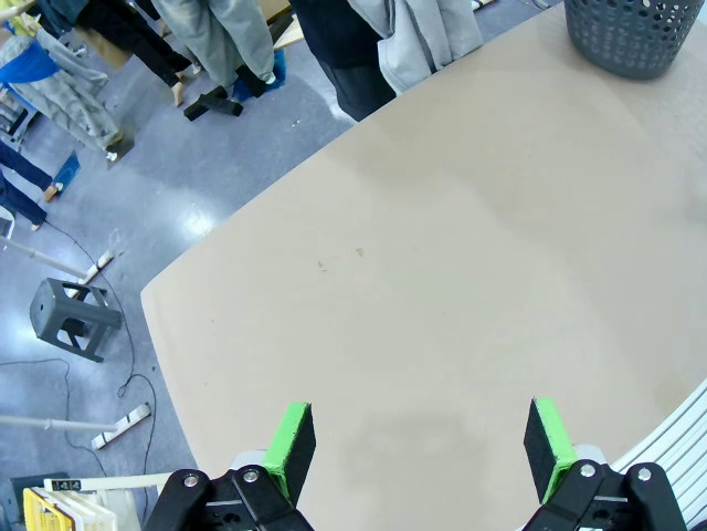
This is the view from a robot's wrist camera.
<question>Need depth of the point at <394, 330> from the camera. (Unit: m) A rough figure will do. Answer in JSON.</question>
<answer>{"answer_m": 0.49}</answer>
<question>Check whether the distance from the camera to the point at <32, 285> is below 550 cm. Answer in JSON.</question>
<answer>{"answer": true}</answer>
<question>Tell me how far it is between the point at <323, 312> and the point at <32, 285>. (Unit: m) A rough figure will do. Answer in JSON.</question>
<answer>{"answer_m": 3.01}</answer>
